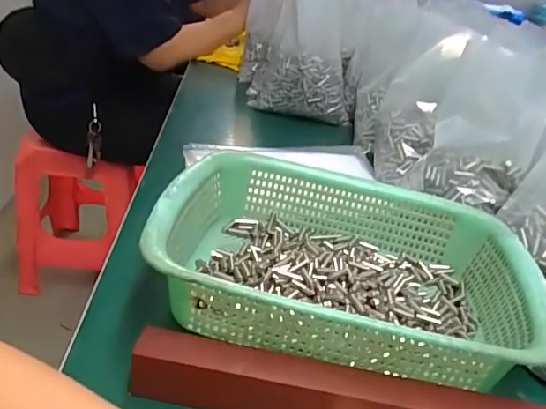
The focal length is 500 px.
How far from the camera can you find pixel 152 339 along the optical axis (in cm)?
31.3

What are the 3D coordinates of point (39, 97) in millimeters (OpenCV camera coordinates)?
(-600, -275, 1308)

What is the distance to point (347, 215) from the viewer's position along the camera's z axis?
49.9 centimetres

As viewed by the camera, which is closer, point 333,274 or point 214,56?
point 333,274

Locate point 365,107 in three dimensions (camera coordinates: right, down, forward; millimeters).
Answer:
(145, -151, 778)

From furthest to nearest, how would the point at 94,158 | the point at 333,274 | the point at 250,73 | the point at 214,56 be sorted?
the point at 94,158 → the point at 214,56 → the point at 250,73 → the point at 333,274

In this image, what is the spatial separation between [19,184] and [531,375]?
1.330 meters

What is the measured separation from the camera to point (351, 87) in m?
0.878

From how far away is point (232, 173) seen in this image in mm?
488

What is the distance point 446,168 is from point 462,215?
0.075 m

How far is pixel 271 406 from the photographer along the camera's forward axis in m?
0.311

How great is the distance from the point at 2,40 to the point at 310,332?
3.874ft

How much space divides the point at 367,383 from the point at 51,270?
1.345m

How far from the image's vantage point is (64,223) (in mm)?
1801

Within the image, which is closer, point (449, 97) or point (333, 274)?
point (333, 274)

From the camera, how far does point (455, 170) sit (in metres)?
0.528

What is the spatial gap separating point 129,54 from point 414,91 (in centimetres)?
67.2

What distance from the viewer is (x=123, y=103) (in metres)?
1.333

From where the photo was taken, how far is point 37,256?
1432 mm

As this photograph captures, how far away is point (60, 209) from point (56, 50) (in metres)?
0.747

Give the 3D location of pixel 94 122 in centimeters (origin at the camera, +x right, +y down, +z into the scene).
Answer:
(-42.6, -19.7, 121.3)

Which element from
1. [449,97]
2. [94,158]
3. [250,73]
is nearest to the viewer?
[449,97]

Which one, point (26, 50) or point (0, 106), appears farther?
point (0, 106)
